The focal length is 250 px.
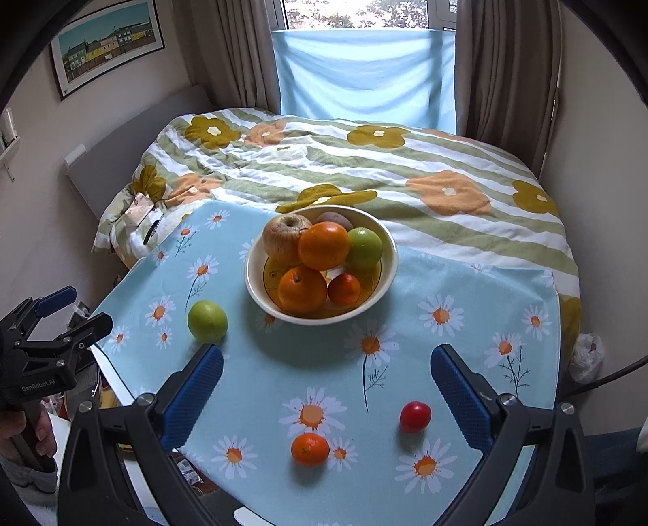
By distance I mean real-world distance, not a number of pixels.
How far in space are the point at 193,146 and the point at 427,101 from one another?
1308mm

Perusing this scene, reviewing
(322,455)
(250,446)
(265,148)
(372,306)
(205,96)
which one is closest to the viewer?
(322,455)

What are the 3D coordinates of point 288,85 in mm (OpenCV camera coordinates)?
(-237, -1253, 1263)

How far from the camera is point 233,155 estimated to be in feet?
3.346

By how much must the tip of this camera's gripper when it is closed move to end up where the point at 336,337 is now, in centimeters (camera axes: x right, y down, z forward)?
(1.3, 3.4, 15.5)

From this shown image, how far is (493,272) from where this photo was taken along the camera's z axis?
0.323 metres

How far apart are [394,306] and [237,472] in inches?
10.70

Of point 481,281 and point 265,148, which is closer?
point 481,281

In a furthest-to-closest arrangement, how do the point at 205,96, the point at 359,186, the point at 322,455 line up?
the point at 205,96, the point at 359,186, the point at 322,455

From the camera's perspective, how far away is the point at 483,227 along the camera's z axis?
59.2 cm

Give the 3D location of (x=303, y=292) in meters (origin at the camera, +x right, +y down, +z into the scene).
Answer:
(-0.023, 0.017, 0.270)

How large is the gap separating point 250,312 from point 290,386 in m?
0.114

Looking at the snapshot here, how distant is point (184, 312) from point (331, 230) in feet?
0.821

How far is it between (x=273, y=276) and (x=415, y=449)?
10.96 inches

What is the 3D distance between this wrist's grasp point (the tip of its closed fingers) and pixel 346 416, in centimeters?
14.8

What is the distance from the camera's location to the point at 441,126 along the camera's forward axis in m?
1.175

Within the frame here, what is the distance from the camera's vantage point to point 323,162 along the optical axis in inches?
34.78

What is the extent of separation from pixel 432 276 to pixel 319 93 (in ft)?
4.941

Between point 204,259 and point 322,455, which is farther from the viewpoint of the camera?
point 204,259

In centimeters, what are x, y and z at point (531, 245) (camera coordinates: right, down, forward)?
(57.1, -8.5, 50.6)

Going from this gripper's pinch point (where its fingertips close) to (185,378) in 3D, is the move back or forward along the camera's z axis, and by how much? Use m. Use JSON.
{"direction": "back", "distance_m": 0.051}

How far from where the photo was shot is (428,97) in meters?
1.063

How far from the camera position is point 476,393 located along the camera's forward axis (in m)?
0.068

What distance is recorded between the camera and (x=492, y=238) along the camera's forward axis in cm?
56.3

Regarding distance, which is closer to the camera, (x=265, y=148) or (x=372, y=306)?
(x=372, y=306)

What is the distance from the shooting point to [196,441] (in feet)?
0.704

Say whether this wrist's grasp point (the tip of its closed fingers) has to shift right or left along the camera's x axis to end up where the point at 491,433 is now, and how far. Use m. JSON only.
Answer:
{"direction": "right", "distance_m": 0.051}
